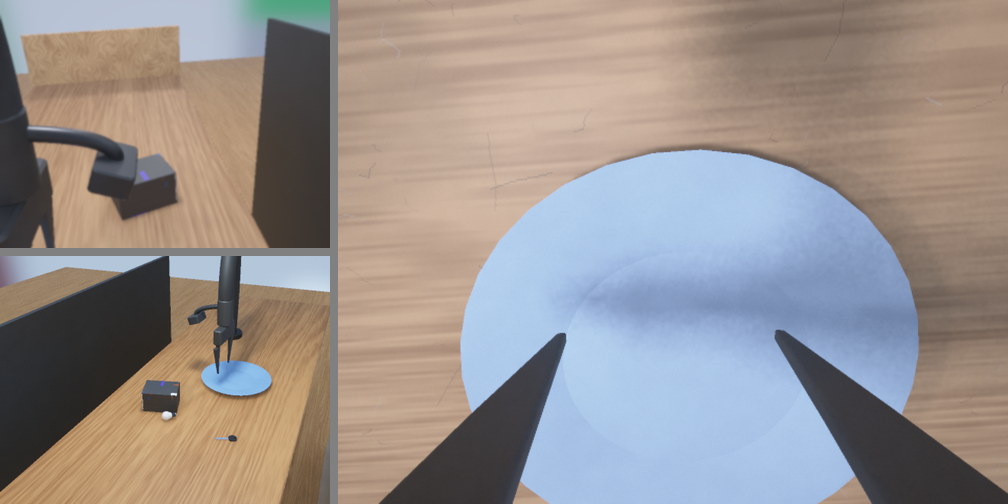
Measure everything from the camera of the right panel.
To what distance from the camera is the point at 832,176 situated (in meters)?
0.184

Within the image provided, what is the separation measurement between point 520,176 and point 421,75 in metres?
0.054

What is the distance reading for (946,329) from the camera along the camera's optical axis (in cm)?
21.4

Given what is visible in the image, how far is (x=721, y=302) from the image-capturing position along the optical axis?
0.646 ft

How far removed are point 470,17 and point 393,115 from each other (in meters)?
0.051

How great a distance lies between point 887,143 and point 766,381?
0.124m

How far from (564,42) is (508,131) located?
4.3cm

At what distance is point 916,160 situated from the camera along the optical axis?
0.184 m

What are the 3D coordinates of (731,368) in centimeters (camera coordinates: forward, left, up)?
(21.0, -2.9, -5.9)

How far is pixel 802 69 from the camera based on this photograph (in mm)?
168

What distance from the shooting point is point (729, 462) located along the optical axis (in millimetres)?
228

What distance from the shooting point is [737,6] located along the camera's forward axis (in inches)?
6.27

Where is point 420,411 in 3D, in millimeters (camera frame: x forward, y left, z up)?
(213, 137, -86)

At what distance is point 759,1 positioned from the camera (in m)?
0.159

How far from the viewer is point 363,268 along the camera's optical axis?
185 millimetres

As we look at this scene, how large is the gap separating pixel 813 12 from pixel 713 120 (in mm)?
53

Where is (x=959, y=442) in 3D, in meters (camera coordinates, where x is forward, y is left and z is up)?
(0.239, -0.157, -0.105)

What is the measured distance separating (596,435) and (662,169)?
0.147 meters
